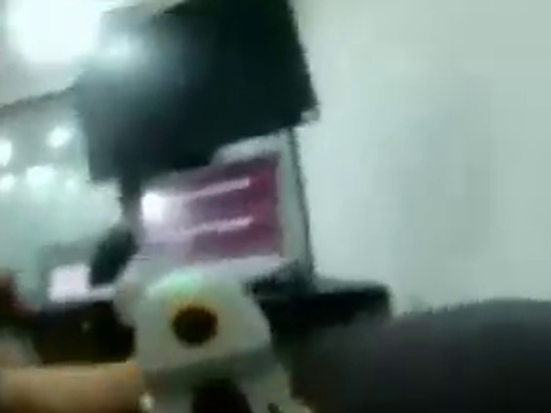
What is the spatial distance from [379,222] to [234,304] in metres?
1.328

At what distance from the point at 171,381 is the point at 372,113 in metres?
1.297

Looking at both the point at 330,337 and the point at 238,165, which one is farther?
the point at 238,165

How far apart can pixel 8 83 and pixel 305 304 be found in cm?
281.3

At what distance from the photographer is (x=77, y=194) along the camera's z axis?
2.721m

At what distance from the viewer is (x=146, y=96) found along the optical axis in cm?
90.7

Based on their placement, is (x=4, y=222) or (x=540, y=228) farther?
(x=4, y=222)

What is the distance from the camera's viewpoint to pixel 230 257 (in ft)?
2.737

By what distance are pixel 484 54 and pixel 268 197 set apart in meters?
0.557

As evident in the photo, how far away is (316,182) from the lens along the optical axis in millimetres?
2271

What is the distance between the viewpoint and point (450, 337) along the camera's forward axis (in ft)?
1.657

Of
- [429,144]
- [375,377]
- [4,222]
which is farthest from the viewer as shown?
[4,222]

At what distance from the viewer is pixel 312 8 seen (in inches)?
66.46

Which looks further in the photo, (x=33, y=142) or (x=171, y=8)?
(x=33, y=142)

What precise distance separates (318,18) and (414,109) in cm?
82.6

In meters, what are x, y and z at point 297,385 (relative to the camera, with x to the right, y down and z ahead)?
(0.027, 0.185, 0.393)

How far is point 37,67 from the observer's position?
250.8 cm

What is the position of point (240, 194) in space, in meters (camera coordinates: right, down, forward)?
(-0.075, -0.027, 0.859)

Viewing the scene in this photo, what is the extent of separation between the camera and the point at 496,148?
29.70 inches

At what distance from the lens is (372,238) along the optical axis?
1567mm

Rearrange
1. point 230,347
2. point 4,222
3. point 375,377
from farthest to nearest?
point 4,222, point 375,377, point 230,347

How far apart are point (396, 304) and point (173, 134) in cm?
97.9

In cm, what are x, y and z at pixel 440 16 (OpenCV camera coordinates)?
(40.4, -46.0, 83.6)
